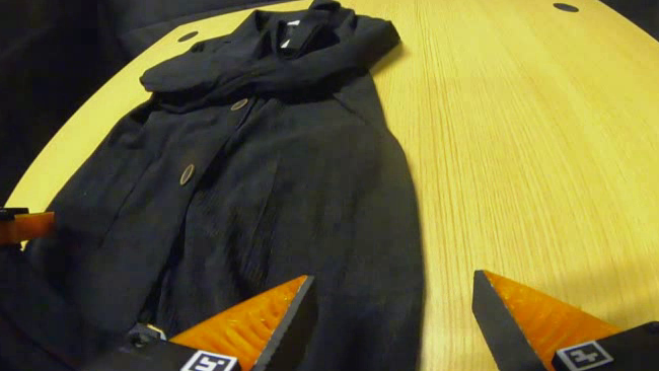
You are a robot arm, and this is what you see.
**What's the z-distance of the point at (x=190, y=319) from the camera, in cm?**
Approx. 21.1 cm

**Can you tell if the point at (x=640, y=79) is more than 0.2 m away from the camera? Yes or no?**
Yes

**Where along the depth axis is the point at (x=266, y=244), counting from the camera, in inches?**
Approx. 9.5 in

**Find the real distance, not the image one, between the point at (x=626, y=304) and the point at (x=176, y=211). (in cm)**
Approx. 36.1 cm

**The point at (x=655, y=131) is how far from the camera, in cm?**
Approx. 21.1 cm

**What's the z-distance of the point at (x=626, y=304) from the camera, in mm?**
Approx. 136 mm

